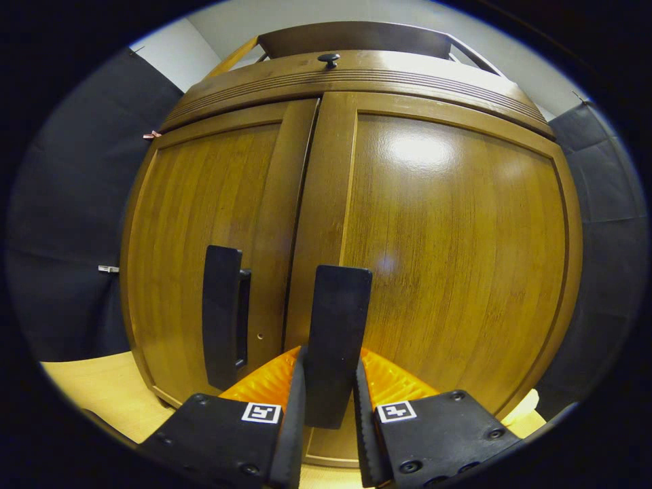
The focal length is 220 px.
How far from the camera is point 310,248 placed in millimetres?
146

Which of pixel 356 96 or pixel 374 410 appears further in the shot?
pixel 356 96

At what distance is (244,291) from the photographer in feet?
0.500

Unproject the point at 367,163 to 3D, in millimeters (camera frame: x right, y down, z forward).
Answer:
(30, -67, 146)

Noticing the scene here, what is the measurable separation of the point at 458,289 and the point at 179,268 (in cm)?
24.2

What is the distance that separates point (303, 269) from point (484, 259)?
12.7 cm

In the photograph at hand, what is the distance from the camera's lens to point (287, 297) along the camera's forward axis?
0.494 feet

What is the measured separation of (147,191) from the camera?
0.674ft

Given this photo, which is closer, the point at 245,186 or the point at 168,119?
the point at 245,186

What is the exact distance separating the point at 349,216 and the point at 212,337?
0.136 metres

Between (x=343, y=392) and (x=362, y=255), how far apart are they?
9.8cm

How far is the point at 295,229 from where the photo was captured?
15.5cm

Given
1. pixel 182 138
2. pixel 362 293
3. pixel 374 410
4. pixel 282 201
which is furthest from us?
pixel 182 138

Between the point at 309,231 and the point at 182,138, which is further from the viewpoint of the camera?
the point at 182,138

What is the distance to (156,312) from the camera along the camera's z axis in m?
0.183

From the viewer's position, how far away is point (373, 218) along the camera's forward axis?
141 mm

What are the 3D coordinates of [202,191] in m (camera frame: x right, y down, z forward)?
(-0.122, -0.060, 0.184)

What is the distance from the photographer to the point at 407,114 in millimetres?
141

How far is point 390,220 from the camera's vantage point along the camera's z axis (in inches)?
5.44

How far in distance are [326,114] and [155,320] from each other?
0.306 m

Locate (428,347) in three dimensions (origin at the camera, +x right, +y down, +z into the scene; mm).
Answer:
(71, 80, 123)

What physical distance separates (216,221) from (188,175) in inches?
3.29

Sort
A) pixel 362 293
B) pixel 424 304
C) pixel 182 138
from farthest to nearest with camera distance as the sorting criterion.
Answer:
pixel 182 138 > pixel 424 304 > pixel 362 293
